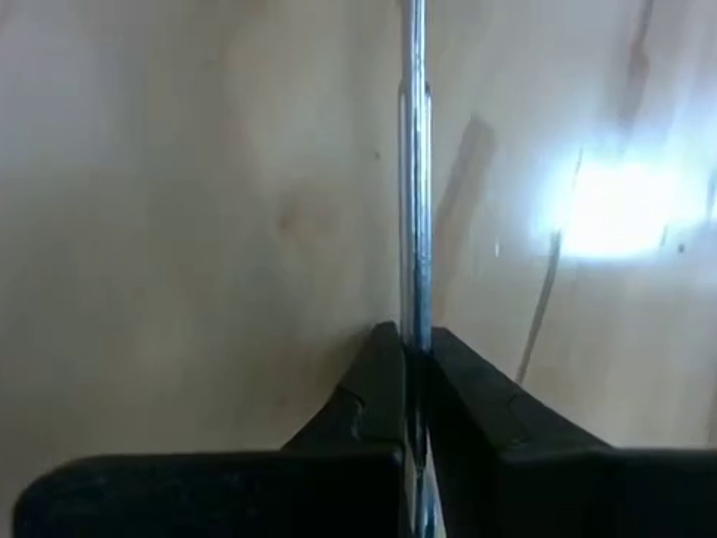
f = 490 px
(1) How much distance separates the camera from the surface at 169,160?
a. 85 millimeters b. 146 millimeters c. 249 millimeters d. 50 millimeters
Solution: a.
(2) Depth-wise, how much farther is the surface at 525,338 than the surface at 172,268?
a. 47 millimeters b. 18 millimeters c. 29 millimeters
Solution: a.
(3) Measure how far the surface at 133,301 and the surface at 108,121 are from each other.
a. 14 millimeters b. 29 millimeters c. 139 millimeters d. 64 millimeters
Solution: b.
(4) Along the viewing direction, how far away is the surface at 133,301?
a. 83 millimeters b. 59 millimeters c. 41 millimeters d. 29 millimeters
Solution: a.
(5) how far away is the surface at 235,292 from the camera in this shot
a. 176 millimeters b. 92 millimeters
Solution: b.
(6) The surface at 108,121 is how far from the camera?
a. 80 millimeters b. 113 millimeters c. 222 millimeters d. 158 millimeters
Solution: a.
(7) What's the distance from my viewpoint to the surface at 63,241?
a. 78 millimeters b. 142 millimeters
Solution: a.
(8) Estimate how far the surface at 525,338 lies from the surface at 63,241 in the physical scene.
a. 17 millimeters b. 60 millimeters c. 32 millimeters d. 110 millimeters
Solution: d.
